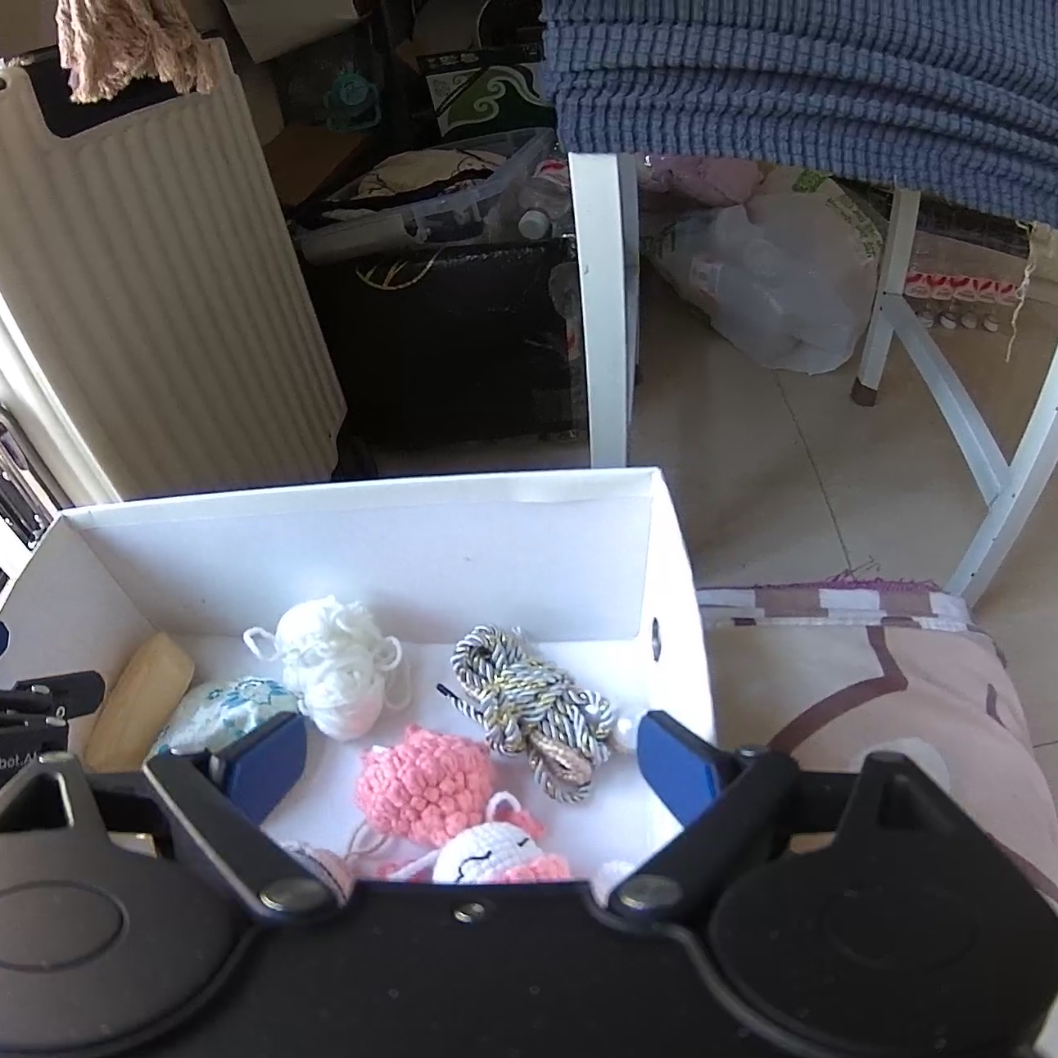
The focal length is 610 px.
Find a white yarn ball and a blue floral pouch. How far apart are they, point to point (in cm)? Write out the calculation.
White yarn ball: pixel (334, 664), depth ≈ 27.2 cm
Blue floral pouch: pixel (228, 709), depth ≈ 27.6 cm
Offset across the image ≈ 6.2 cm
Depth offset = 27.6 - 27.2 = 0.4 cm
Distance = √(offset across the image² + depth offset²) = √(6.2² + 0.4²) = 6.2 cm
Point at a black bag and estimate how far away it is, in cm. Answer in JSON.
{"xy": [457, 345], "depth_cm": 58.7}
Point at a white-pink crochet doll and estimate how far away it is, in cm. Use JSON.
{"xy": [490, 852], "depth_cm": 20.4}
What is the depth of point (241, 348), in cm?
44.3
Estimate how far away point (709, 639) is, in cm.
29.7
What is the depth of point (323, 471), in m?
0.604
